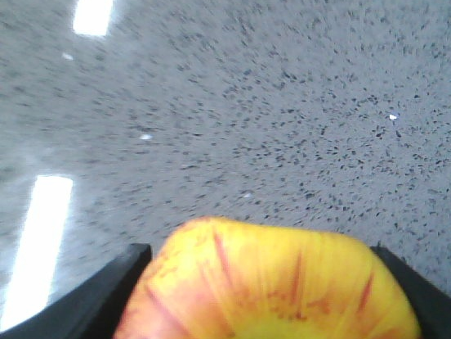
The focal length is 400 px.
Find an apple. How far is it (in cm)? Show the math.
Location: (238, 301)
Endpoints: (129, 300), (407, 300)
Size in pixels = 407 - 129 = 278 px
True size ~ 5.9 cm
Depth = focal length * true size / size in pixels = 400 * 5.9 / 278 = 8.5 cm
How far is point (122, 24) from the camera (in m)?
0.25
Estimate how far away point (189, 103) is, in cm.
23.2
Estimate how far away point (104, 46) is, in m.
0.24
